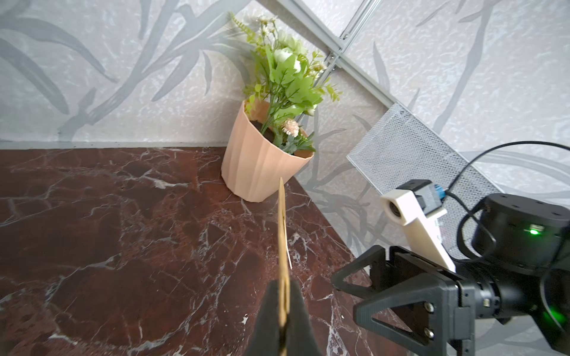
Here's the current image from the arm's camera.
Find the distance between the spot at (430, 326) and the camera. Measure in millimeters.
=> Approximately 172 mm
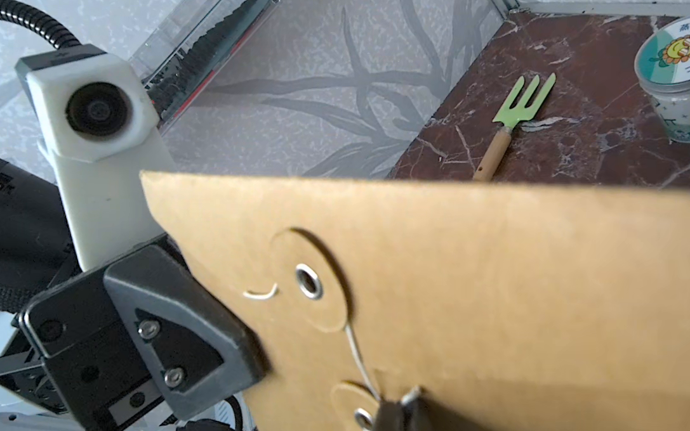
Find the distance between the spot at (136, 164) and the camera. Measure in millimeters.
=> Approximately 191 mm
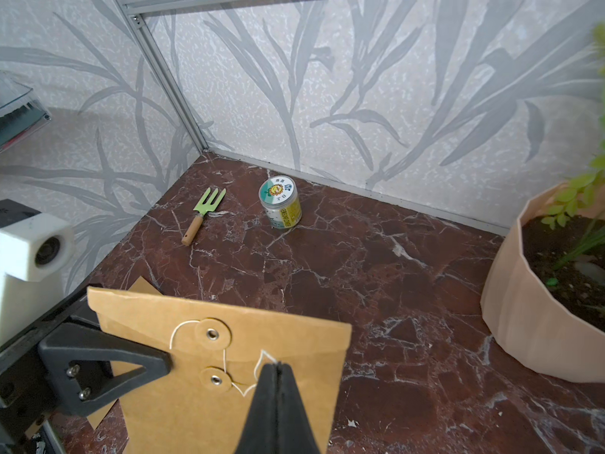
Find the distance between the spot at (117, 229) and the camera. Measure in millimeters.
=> Approximately 721 mm
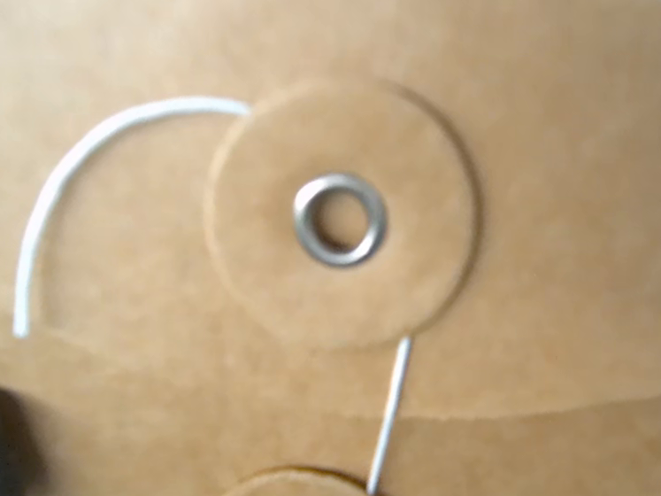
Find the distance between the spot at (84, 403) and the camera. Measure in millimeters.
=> Approximately 68 mm
